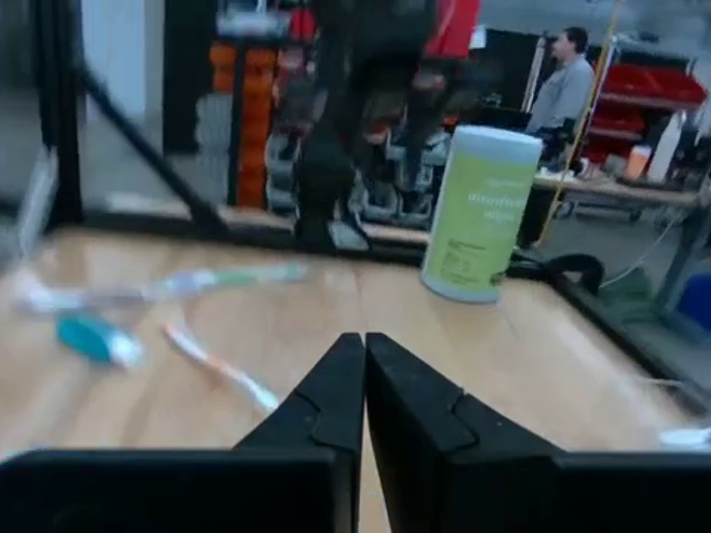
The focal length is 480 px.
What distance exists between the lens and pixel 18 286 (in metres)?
0.488

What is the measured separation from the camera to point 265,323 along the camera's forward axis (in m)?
0.507

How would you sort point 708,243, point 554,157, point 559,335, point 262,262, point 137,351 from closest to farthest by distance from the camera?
point 137,351 → point 559,335 → point 262,262 → point 554,157 → point 708,243

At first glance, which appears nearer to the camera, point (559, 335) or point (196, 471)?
point (196, 471)

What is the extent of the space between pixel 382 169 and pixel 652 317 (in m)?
1.794

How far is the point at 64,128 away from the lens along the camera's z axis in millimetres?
602

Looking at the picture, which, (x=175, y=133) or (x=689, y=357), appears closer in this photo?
(x=689, y=357)

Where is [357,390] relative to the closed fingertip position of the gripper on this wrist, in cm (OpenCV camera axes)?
(-0.1, 0.0, -3.4)

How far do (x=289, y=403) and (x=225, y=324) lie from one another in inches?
17.31

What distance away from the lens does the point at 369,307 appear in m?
0.581

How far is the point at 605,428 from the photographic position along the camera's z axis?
0.435 meters

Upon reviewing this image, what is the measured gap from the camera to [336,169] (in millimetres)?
651

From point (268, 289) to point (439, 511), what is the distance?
21.13 inches

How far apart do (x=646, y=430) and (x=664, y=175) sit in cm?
266.0

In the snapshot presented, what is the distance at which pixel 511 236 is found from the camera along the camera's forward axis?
2.034ft

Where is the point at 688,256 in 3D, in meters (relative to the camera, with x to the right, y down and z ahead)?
(1.819, -0.053, 2.777)

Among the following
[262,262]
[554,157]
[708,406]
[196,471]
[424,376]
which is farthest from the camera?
[554,157]

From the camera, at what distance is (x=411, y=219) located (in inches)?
91.80

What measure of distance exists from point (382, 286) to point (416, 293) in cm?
4.5

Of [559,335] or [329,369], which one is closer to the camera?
[329,369]

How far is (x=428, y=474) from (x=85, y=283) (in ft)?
1.814

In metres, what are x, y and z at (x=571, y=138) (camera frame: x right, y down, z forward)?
(1.049, -0.627, 2.437)

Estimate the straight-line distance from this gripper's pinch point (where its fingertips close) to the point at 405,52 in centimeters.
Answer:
33.3

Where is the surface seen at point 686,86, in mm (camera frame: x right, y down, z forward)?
(2495, -1362, 3832)

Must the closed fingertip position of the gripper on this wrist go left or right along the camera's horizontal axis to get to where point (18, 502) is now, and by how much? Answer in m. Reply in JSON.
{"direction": "left", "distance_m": 0.027}

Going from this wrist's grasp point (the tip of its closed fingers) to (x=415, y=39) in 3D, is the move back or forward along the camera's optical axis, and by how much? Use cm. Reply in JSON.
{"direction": "forward", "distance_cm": 26.6}

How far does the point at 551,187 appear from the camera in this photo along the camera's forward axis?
218.9 centimetres
